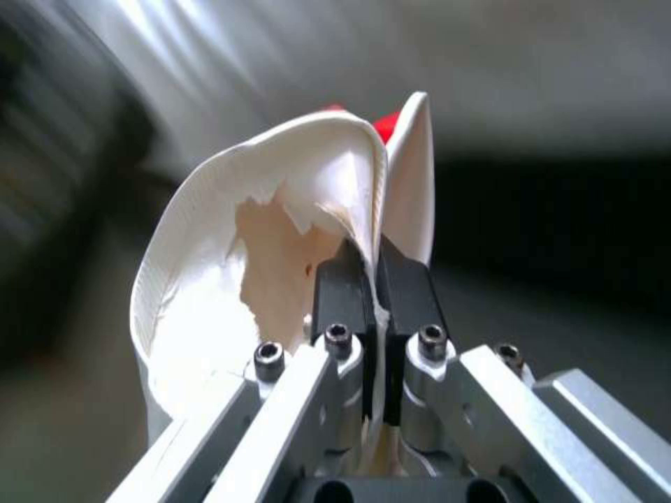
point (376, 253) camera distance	0.118 m
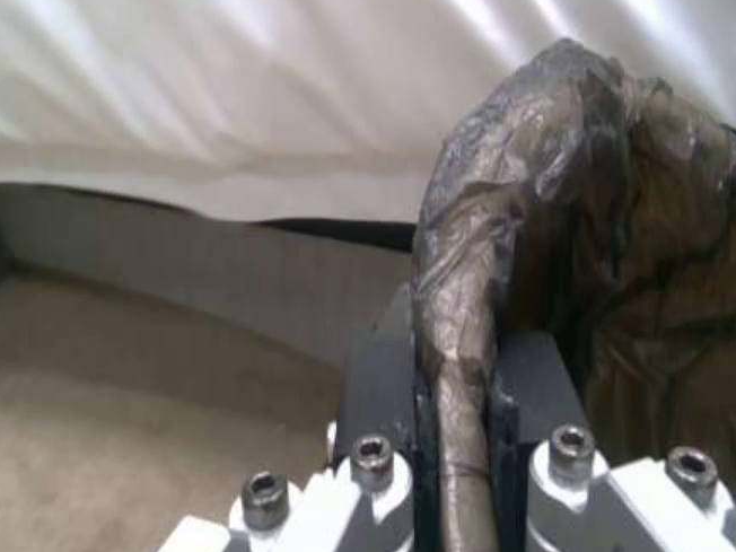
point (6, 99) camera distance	0.417 m
